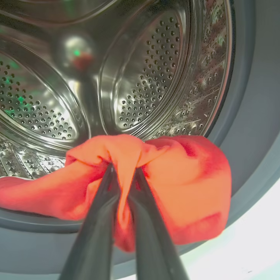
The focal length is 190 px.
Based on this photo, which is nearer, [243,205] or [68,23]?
[243,205]

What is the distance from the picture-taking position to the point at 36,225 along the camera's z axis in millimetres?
203

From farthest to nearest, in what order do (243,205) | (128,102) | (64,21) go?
(128,102) > (64,21) > (243,205)

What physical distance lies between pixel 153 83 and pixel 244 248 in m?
0.34

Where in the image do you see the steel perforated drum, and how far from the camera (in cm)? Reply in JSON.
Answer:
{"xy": [29, 97], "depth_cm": 41.6}

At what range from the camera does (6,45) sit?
36.0cm

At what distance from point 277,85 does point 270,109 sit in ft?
0.05

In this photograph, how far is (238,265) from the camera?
0.672 ft

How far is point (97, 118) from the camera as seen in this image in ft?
1.55

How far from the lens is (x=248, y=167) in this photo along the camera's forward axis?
143mm

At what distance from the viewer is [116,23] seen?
359 millimetres

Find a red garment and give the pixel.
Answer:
[177, 186]

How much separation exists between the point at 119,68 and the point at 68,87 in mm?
124

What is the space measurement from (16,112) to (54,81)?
11.8 cm

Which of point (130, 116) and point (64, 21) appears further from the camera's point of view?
point (130, 116)

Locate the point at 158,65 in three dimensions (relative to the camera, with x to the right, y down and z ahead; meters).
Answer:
(0.038, -0.156, 0.406)

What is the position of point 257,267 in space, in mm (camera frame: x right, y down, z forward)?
(127, 136, 200)

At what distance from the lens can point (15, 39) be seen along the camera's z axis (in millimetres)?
358

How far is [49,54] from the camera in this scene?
0.38 metres

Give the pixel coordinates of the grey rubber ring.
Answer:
(263, 97)
